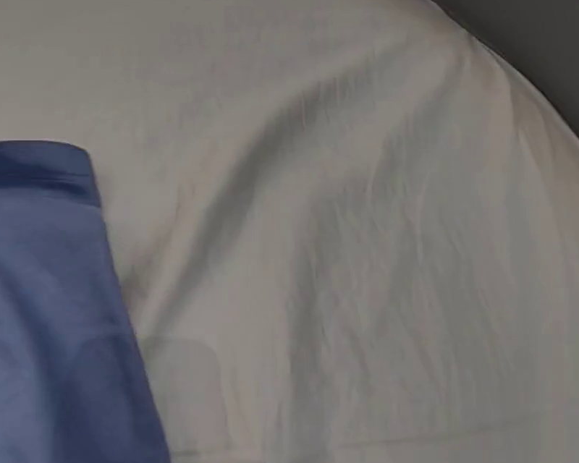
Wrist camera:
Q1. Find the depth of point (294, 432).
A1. Somewhere near 0.137 m.

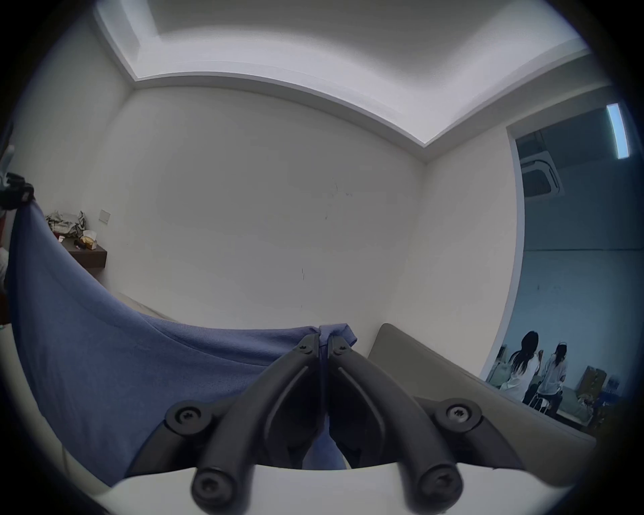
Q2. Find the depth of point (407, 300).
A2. Somewhere near 1.184 m.

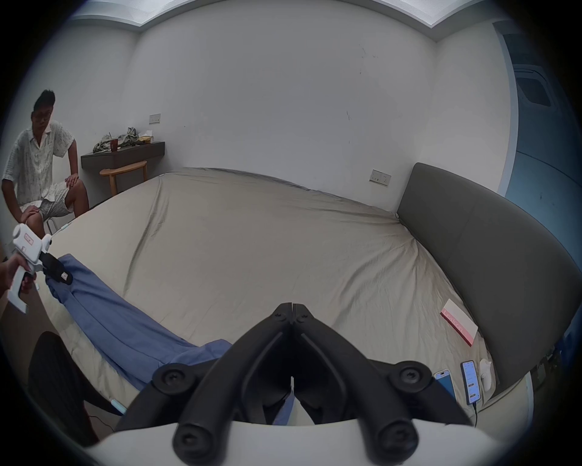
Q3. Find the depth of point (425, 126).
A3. Somewhere near 0.962 m.

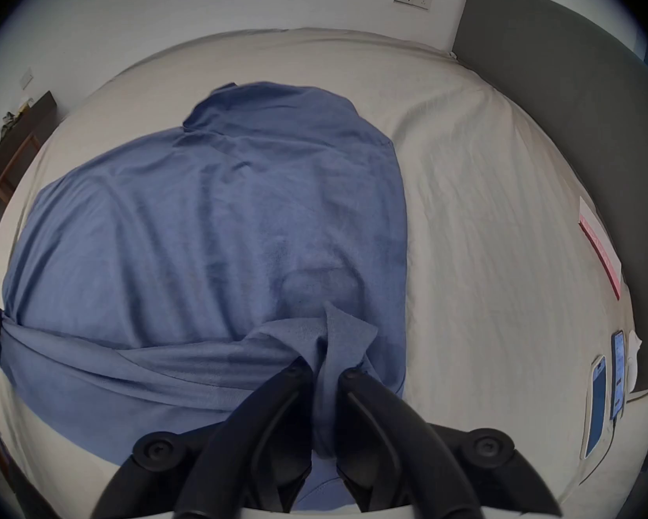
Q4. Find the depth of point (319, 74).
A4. Somewhere near 0.311 m.

